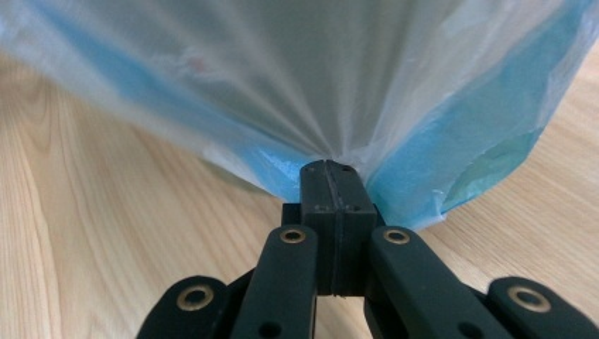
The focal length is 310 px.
Q1. How far from the camera would you say pixel (x=147, y=239) is?
1) 15cm
2) 24cm
3) 10cm
A1. 1

Q2. What's the depth to pixel (x=96, y=137)?
1) 21cm
2) 10cm
A2. 1

Q3. Is pixel (x=74, y=290) more than 20cm from where the picture was taken?
1) Yes
2) No
A3. 2

Q4. In this image, which is closer: pixel (x=271, y=199) or pixel (x=561, y=287)?
1) pixel (x=271, y=199)
2) pixel (x=561, y=287)
A4. 2

Q5. Which sits further from the lens, pixel (x=384, y=260) or pixel (x=492, y=260)?
1) pixel (x=384, y=260)
2) pixel (x=492, y=260)
A5. 2

Q6. Using depth, how far is pixel (x=147, y=239) from pixel (x=384, y=260)?
1) 55cm
2) 6cm
3) 13cm
4) 27cm
A6. 3

Q7. how far is it pixel (x=96, y=137) to pixel (x=74, y=290)
1) 11cm
2) 51cm
3) 23cm
4) 109cm
A7. 1

